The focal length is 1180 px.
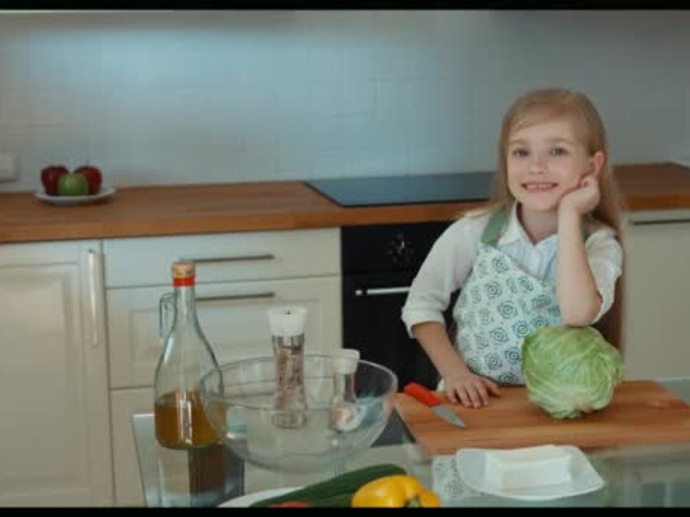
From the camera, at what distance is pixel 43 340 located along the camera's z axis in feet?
9.22

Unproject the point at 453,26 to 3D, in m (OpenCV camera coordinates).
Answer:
(0.32, -0.68, 3.47)

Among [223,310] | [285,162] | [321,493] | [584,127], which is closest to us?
[321,493]

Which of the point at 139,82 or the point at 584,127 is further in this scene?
the point at 139,82

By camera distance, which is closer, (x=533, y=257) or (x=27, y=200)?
(x=533, y=257)

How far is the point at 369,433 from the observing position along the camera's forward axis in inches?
50.0

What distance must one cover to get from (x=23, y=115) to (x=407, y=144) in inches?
43.5

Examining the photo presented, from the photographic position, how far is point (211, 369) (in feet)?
4.60

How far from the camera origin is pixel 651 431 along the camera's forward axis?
144 cm

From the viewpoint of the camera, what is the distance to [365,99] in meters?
3.45

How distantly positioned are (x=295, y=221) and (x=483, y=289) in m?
0.96

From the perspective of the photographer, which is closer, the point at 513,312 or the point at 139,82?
the point at 513,312

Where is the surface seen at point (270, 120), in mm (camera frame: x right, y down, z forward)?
(-215, -397, 3389)

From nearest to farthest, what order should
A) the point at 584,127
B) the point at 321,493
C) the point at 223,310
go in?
the point at 321,493
the point at 584,127
the point at 223,310

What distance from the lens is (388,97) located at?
11.3ft

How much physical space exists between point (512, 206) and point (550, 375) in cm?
60

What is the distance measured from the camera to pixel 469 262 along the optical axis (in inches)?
80.9

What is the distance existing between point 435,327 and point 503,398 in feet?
1.21

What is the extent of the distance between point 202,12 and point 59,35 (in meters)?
0.39

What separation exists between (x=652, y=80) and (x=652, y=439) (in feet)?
7.90

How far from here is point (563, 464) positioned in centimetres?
126

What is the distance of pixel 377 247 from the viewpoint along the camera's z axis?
2.90 metres

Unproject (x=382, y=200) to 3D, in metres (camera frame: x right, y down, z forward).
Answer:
(0.09, -0.15, 2.96)
